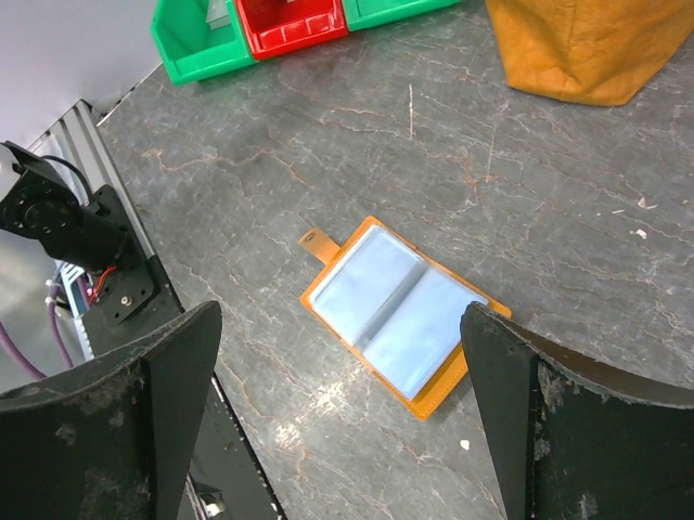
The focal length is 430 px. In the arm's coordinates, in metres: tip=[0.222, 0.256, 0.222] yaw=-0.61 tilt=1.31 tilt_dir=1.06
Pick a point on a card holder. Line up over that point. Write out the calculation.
Card holder: at (388, 302)
Going straight down, the gripper lands at: (428, 378)
Offset right in the image ≈ -0.029 m
Offset up in the image ≈ 0.065 m
Image right, in the arm's axes = (cos(yaw), sin(yaw)) = (cos(-0.61), sin(-0.61)) = (0.820, -0.573)
Image up, in the arm's axes = (-sin(yaw), cos(yaw)) = (0.573, 0.820)
Move = offset right · image right + offset up · image up = -0.029 · (0.820, -0.573) + 0.065 · (0.573, 0.820) = (0.013, 0.070) m
Target = tip + move = (0.222, 0.256) + (0.013, 0.070) = (0.235, 0.326) m
Length of the move = √(0.013² + 0.070²) = 0.071 m
Lined up before moving (within 0.02 m)? 0.071 ≥ 0.02, so no
